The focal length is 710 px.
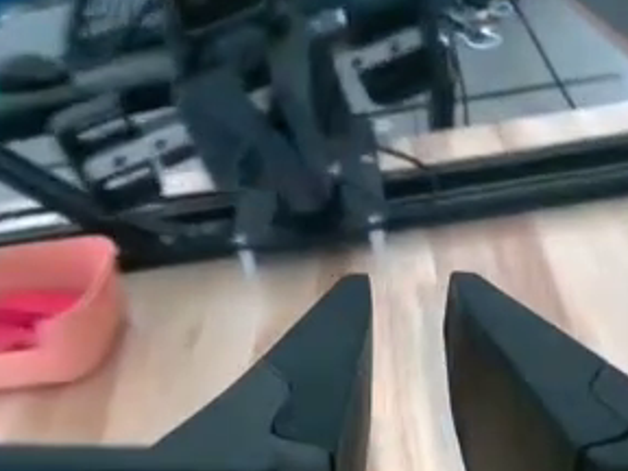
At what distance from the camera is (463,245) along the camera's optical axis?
54.3cm

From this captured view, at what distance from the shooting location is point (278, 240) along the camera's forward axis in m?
0.570

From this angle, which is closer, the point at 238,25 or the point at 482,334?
the point at 482,334

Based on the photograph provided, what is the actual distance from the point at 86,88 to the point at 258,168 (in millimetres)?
633

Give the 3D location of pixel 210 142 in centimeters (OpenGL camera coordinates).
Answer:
(-4.6, 4.2, -31.5)

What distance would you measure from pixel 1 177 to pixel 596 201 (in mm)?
472

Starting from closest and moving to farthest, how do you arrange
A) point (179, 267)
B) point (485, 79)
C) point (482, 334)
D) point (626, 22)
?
point (482, 334), point (179, 267), point (485, 79), point (626, 22)

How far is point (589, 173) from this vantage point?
566 millimetres

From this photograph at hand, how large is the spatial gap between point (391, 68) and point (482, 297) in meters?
0.267

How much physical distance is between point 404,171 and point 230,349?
0.239 metres

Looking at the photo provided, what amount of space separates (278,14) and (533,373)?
277 mm

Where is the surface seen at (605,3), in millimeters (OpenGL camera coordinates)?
(1590, 1267, -3689)

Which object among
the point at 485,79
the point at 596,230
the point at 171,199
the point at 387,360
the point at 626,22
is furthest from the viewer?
the point at 626,22

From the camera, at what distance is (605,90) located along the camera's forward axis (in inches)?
108.73

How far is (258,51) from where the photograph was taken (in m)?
0.316

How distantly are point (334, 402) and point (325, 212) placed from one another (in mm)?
508

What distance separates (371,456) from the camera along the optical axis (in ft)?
1.279

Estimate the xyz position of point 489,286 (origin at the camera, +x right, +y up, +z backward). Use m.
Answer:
(0.025, -0.007, -0.099)

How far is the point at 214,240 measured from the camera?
583mm

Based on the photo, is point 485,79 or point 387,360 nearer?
point 387,360

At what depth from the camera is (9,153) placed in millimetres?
561

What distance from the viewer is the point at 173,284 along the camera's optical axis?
57.1cm

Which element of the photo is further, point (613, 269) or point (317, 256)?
point (317, 256)
